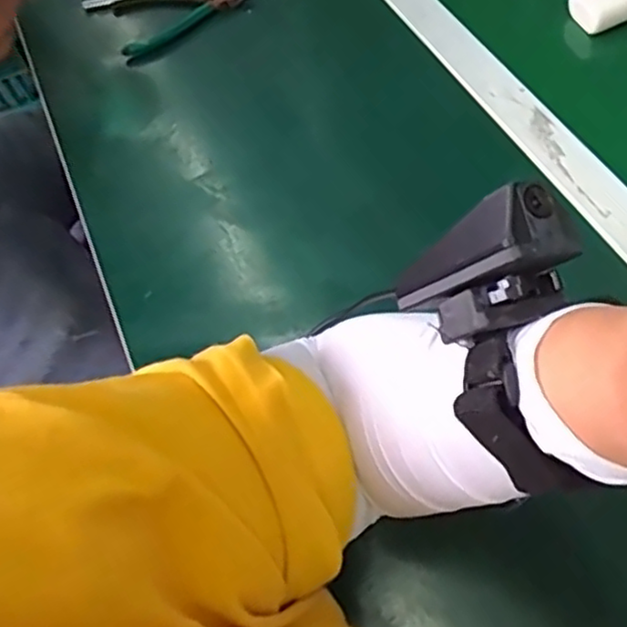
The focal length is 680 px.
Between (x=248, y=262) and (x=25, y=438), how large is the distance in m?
0.255

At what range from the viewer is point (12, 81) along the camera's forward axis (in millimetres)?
1027

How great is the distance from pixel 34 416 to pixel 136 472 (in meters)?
0.034

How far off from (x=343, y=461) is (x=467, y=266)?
0.109 meters

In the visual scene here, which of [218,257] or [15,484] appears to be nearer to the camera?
[15,484]

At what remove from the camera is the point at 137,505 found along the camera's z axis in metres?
0.216

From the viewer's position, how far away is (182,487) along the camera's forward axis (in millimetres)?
228

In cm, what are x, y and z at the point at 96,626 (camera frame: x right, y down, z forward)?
(-5.5, 8.1, 20.1)

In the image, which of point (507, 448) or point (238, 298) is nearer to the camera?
point (507, 448)

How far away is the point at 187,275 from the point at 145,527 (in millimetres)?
256

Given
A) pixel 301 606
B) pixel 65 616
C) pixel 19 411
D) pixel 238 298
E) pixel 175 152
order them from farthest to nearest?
1. pixel 175 152
2. pixel 238 298
3. pixel 301 606
4. pixel 19 411
5. pixel 65 616

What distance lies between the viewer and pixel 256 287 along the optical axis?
44.4 cm

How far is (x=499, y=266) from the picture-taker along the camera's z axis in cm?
20.7

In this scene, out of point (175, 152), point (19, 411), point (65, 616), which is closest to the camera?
point (65, 616)

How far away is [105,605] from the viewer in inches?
8.02

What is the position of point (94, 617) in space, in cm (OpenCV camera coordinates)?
(-5.6, 7.8, 20.1)

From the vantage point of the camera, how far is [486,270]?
214 mm

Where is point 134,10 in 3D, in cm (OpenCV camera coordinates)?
(-16.5, -28.1, 62.5)

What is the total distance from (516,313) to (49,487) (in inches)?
5.63

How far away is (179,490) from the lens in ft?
0.745

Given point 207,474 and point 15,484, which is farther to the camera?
point 207,474

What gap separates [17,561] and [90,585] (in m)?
0.021

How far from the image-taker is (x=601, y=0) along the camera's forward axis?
19.90 inches
